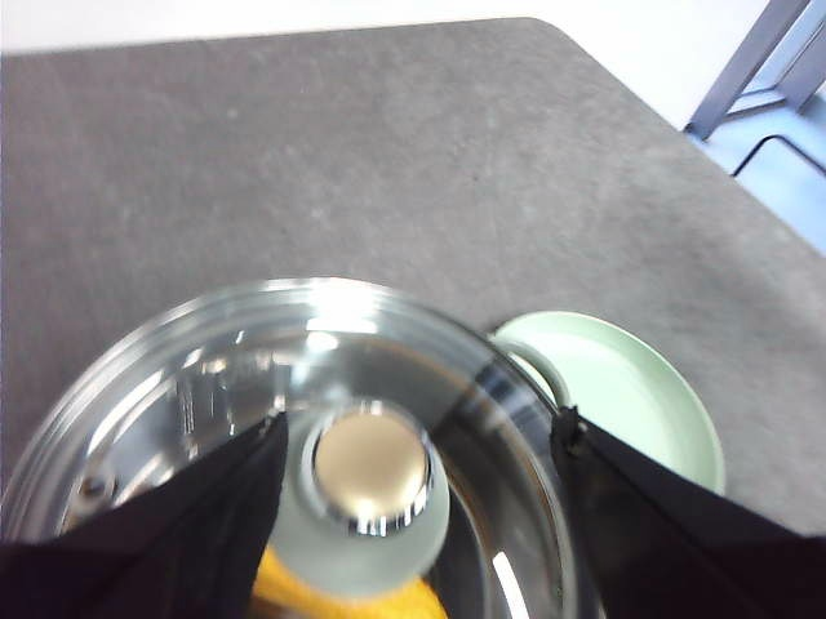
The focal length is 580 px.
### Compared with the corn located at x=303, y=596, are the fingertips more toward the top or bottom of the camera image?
Top

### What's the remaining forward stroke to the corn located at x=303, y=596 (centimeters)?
3.7 cm

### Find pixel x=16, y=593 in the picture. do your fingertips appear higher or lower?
Higher

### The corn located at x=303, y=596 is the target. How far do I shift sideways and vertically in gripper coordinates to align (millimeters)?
Left by 40 mm, down by 88 mm

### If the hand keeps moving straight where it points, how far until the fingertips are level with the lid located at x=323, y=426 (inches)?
2.5 in

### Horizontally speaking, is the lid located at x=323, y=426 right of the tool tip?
No

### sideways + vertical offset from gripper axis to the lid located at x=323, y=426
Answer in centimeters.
Left by 3.5 cm, down by 3.9 cm

